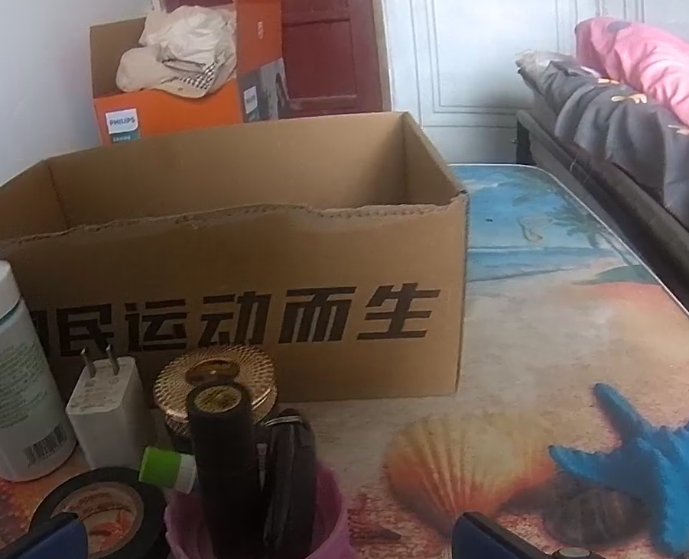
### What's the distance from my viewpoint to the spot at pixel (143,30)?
58.1 in

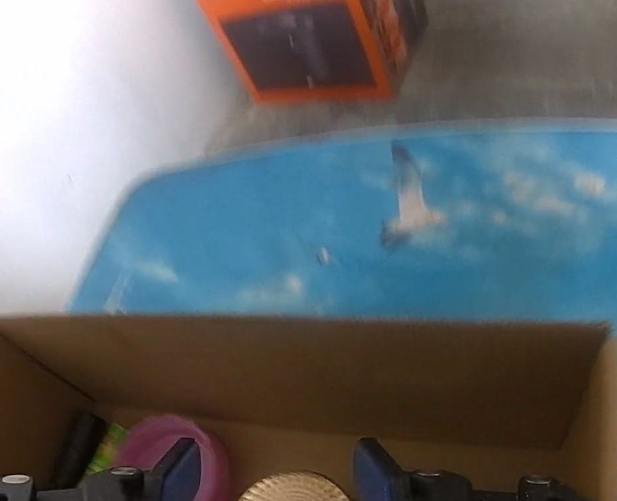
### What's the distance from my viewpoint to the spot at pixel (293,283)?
12.3 in

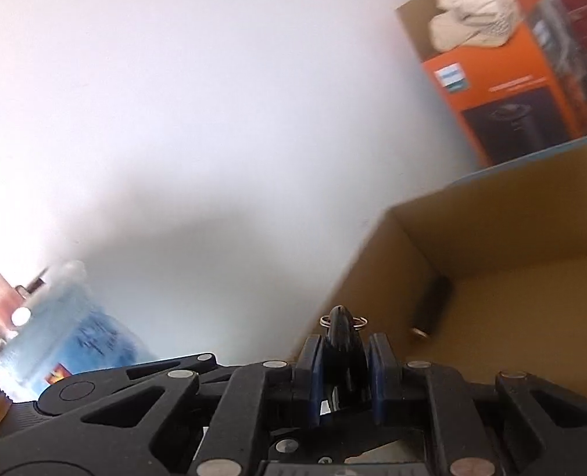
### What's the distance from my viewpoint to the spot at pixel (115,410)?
2.9 in

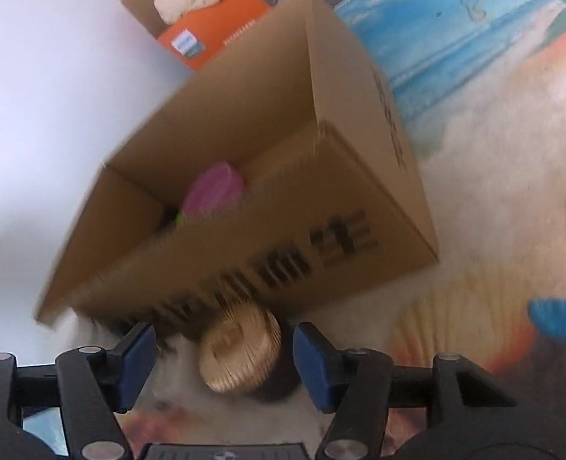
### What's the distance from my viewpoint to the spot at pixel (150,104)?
51.7 in

